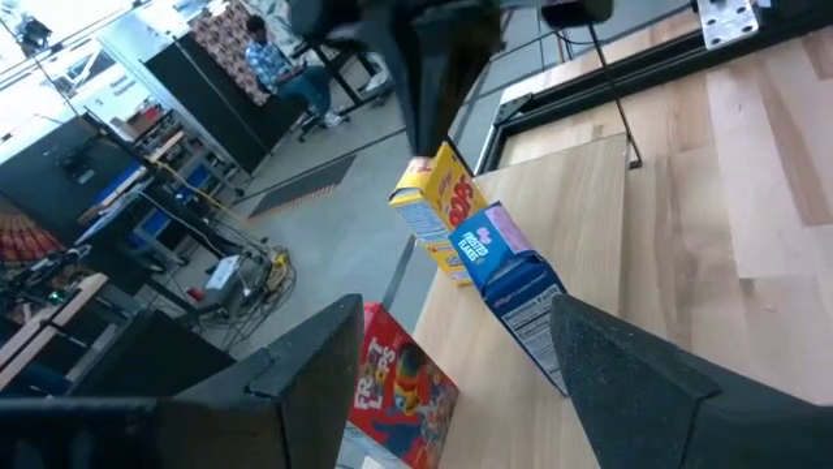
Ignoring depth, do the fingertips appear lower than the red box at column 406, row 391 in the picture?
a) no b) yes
a)
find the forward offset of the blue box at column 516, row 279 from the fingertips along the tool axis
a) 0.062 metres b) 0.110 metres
b)
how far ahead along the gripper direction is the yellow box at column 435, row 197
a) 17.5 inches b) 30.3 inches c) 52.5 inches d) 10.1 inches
d)
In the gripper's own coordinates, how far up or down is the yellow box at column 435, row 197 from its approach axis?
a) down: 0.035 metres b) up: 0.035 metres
a)
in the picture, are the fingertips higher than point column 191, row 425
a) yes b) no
a)
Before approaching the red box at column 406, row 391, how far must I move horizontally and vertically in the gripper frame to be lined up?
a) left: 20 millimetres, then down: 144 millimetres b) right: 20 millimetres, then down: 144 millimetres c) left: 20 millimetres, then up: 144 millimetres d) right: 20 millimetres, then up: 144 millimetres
a)
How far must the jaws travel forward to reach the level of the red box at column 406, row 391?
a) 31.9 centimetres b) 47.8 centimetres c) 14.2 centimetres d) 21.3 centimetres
c)
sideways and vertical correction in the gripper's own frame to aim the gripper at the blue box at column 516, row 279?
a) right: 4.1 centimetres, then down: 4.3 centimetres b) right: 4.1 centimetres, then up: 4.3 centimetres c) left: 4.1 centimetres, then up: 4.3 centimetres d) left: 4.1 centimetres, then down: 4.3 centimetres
a)
